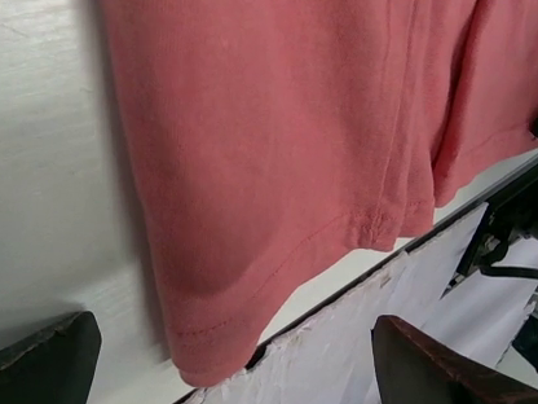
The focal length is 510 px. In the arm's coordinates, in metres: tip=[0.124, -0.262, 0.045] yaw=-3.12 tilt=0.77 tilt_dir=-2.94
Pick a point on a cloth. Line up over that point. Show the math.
Cloth: at (313, 100)
Spot straight below the gripper: (207, 304)
Offset right in the picture: about 0.054 m
Offset up in the picture: about 0.045 m
Picture right, in the arm's axes = (cos(yaw), sin(yaw)) = (cos(-3.12), sin(-3.12)) = (-1.000, -0.022)
Picture up, in the arm's axes = (-sin(yaw), cos(yaw)) = (0.022, -1.000)
Move = offset right * picture right + offset up * picture up = 0.054 * (-1.000, -0.022) + 0.045 * (0.022, -1.000) = (-0.053, -0.046) m
Target = tip + move = (0.124, -0.262) + (-0.053, -0.046) = (0.071, -0.308) m
Distance to move = sqrt((-0.053)^2 + (-0.046)^2) = 0.070 m
Lined up before the move (within 0.02 m)? 0.070 >= 0.02, so no
